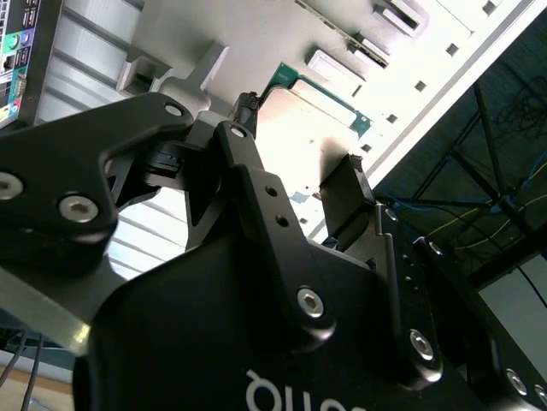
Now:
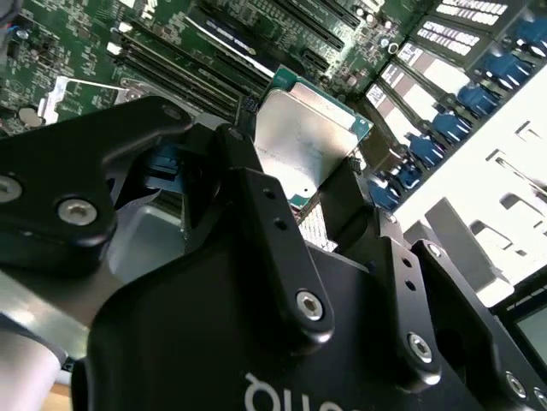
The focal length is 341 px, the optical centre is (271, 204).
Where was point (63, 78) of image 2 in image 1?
out of view
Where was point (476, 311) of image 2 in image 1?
on the gripper
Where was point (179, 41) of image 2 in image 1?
out of view
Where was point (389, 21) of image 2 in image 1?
out of view
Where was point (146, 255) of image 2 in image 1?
out of view
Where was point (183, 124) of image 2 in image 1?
on the gripper
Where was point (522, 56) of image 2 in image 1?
out of view
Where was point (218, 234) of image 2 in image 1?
on the gripper
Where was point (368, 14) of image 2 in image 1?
out of view
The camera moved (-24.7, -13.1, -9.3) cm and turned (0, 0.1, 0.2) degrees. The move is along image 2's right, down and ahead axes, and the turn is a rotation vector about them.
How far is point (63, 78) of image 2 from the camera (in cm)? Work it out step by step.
Match in image 1: out of view, so can't triangulate
Depth by eye ≈ 26.2 cm
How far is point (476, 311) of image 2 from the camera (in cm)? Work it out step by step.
Match in image 1: it moves with the camera, so can't triangulate
Depth by eye ≈ 10.1 cm
